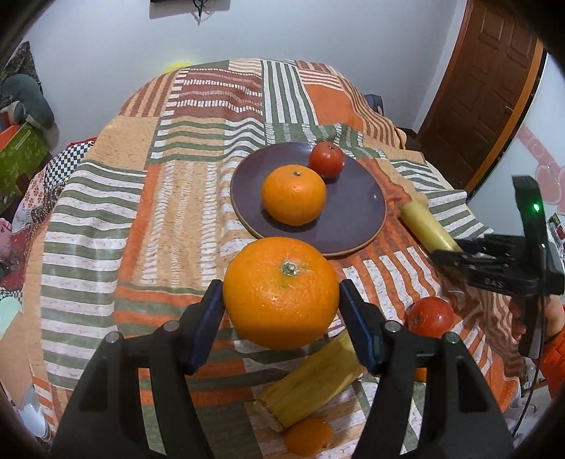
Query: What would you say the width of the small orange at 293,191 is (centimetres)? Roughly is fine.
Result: About 7 cm, judging by the image.
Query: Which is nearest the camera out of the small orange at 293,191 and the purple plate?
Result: The small orange, I think.
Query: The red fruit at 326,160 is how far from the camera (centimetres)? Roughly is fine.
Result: 26 cm.
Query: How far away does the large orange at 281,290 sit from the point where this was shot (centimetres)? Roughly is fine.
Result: The depth is 9 cm.
